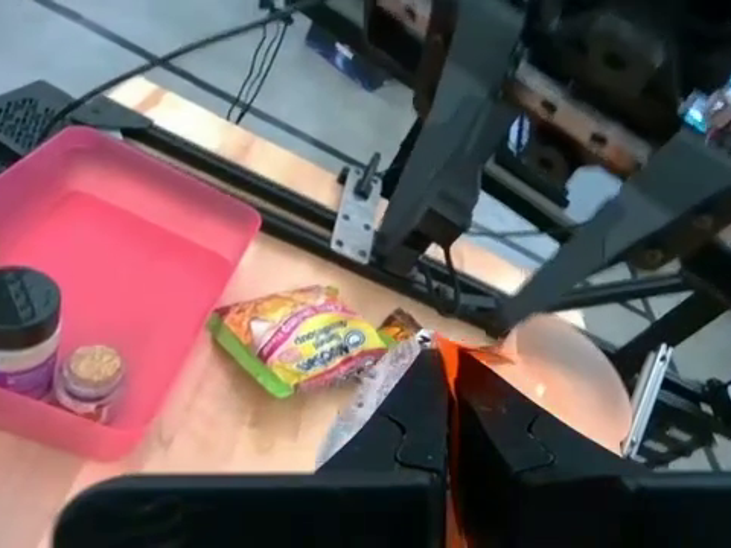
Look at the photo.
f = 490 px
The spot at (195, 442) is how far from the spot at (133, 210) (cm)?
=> It comes to 25.0 cm.
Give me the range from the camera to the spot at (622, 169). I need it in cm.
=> Its depth is about 16.0 cm.
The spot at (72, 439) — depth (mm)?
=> About 323 mm.
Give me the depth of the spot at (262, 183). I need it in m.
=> Roughly 0.608 m from the viewpoint.
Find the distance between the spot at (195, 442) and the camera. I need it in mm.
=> Roughly 387 mm.
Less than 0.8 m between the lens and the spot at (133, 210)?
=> Yep
